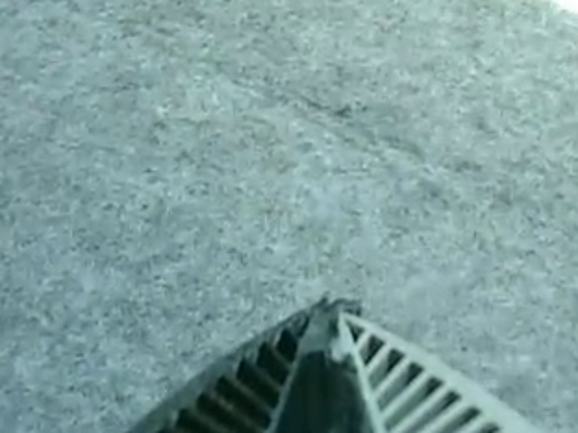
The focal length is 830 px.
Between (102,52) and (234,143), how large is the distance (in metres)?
0.061

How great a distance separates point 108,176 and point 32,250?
32mm

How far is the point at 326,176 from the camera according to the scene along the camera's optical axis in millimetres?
265

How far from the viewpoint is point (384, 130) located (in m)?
0.273

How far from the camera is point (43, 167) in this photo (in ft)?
0.893

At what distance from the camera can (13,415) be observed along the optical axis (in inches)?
9.11

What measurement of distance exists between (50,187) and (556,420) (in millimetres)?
166

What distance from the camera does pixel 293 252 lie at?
25.2 cm

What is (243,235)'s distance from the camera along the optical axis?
0.256 meters

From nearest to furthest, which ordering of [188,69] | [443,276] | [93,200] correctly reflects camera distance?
[443,276] → [93,200] → [188,69]

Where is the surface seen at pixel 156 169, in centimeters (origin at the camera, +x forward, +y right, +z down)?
(27.0, -4.2, -1.5)

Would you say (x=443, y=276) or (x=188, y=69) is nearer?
(x=443, y=276)

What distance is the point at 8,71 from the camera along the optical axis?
0.961 feet

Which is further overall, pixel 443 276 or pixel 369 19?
pixel 369 19

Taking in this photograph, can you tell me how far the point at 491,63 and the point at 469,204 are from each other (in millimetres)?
60

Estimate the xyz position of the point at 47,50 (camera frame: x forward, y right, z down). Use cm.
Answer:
(29.7, -8.3, -5.7)

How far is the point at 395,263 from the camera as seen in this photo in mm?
248

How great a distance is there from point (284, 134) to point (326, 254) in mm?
47

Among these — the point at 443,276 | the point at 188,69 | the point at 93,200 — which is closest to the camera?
the point at 443,276

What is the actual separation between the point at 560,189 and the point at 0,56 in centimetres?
19.3

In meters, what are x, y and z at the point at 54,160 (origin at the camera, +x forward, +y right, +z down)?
(0.273, -0.073, -0.018)

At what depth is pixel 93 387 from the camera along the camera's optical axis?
23.4 cm

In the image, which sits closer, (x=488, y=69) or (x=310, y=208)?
(x=310, y=208)
